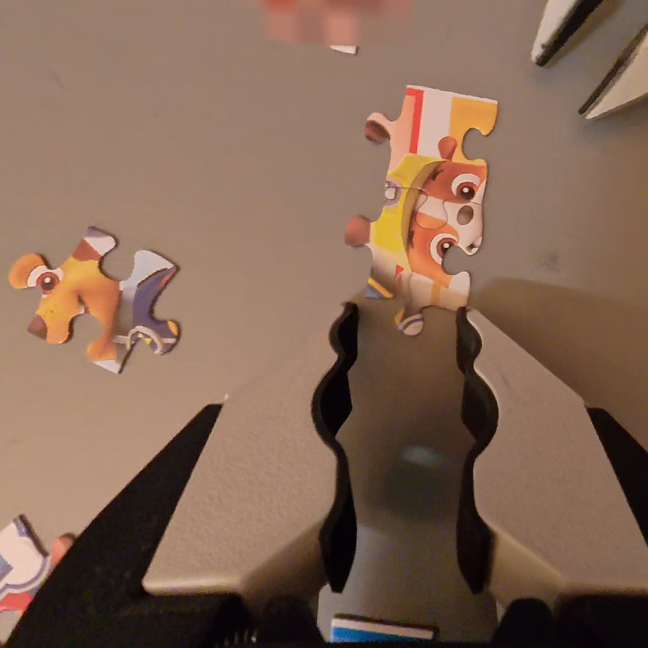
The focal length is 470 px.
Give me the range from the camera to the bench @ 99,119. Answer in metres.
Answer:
0.181 metres.
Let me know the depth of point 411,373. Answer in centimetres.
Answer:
About 14.8 centimetres from the camera.
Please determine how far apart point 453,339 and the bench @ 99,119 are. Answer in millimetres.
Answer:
The distance is about 140 millimetres.
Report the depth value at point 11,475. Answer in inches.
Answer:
Roughly 6.4 inches.
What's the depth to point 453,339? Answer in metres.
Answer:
0.148 metres, roughly.
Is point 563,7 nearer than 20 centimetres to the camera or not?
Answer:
yes
